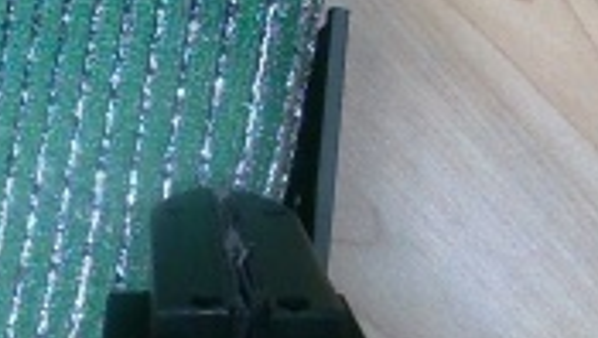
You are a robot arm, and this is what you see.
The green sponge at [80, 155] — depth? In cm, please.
~11.9 cm.
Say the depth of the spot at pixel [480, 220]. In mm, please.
~179 mm.
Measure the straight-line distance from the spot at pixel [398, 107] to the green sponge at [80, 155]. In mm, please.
~81 mm.
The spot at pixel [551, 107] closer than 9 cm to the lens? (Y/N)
N.
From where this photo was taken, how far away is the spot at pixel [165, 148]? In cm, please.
~11.8 cm.
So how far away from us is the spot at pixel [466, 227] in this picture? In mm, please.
~178 mm.
